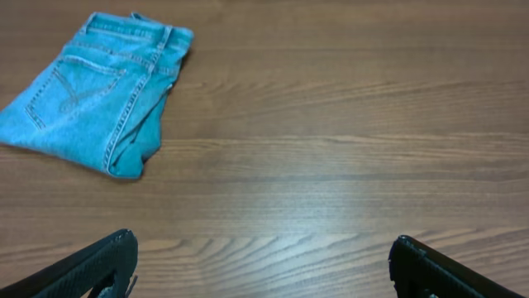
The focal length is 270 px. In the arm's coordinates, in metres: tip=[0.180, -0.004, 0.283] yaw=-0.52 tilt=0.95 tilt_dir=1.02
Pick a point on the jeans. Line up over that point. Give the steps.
Jeans: pixel (101, 95)
Where the gripper would land: (253, 279)
Gap right in the picture ≈ -0.254 m
Gap up in the picture ≈ 0.262 m
Picture right, in the arm's axes = (cos(yaw), sin(yaw)) = (cos(-0.52), sin(-0.52)) = (0.868, -0.497)
Picture up, in the arm's axes = (-sin(yaw), cos(yaw)) = (0.497, 0.868)
Move = gap right * picture right + gap up * picture up = -0.254 * (0.868, -0.497) + 0.262 * (0.497, 0.868) = (-0.090, 0.354) m
New position = tip + move = (0.180, -0.004) + (-0.090, 0.354) = (0.090, 0.350) m
Length of the move = sqrt((-0.090)^2 + 0.354^2) = 0.365 m
Lined up before the move (within 0.02 m)? 0.365 >= 0.02, so no
